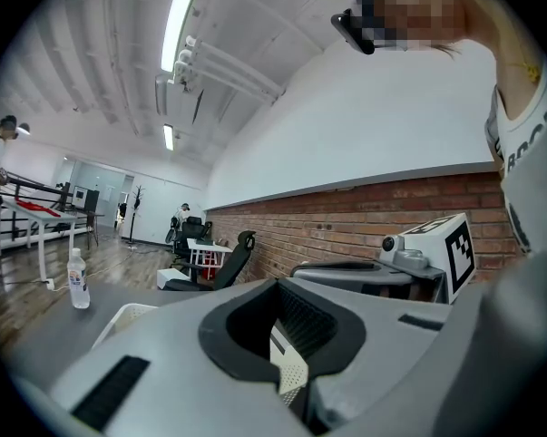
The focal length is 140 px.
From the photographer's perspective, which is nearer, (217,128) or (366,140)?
(366,140)

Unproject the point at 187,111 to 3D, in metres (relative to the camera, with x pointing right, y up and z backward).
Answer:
(-1.438, 1.768, -1.679)

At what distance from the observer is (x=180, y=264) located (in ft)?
4.173

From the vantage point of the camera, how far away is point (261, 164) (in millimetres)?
1400

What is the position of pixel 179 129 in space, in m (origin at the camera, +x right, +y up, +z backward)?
(-2.312, 2.156, -2.575)

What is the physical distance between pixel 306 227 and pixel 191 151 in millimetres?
4625

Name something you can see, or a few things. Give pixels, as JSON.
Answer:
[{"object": "bottle", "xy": [78, 281]}]

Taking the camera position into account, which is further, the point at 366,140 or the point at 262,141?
the point at 262,141

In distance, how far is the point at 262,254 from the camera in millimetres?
1342

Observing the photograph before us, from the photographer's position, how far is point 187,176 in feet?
13.545

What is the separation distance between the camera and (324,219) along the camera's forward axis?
0.858 meters

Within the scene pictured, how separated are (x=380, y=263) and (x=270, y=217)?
1.210 meters

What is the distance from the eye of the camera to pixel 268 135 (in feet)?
4.672

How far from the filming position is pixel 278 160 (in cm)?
114.5

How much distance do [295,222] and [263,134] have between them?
3.947ft

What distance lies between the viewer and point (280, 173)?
1088 millimetres

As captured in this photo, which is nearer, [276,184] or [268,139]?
[276,184]

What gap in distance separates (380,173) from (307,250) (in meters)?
0.645
